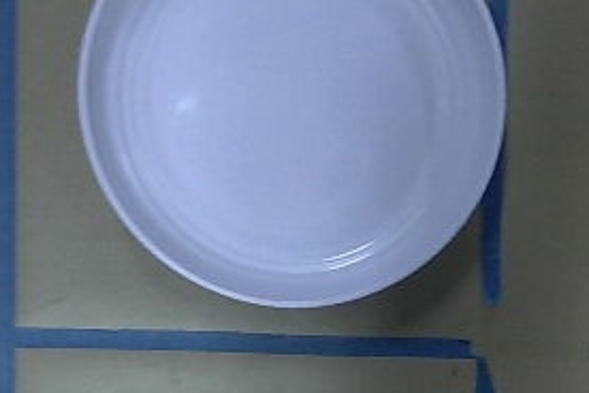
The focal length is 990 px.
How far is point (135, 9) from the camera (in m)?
0.47
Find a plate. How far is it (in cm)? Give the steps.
Pixel: (293, 69)
Opposite edges: (80, 91), (504, 91)
Apparent size = 504 - 80 = 424 px
True size ~ 20.2 cm
Depth = focal length * true size / apparent size = 990 * 20.2 / 424 = 47.2 cm
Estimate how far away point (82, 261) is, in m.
0.49
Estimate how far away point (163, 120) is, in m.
0.48
